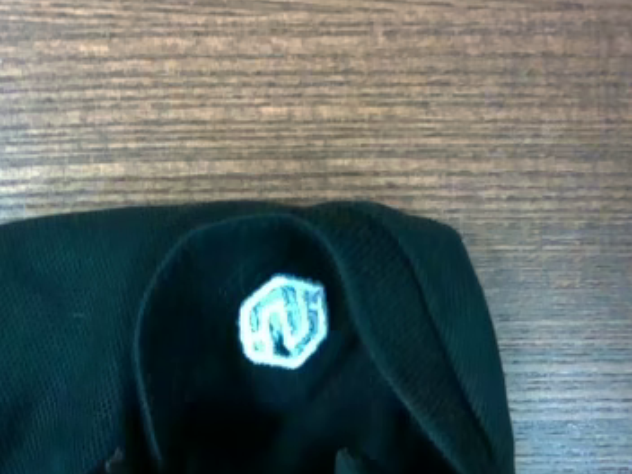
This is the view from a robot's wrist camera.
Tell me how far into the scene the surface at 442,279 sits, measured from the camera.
Measured from the camera, the surface at 442,279 is 11.5 centimeters away.

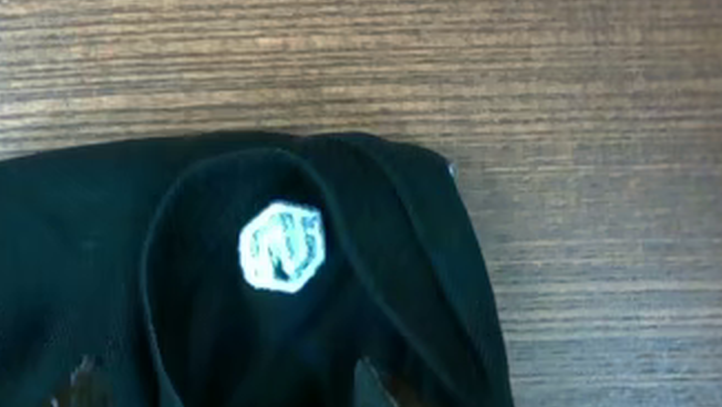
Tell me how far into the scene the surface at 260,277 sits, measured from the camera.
Measured from the camera, the surface at 260,277 is 14.4 centimeters away.

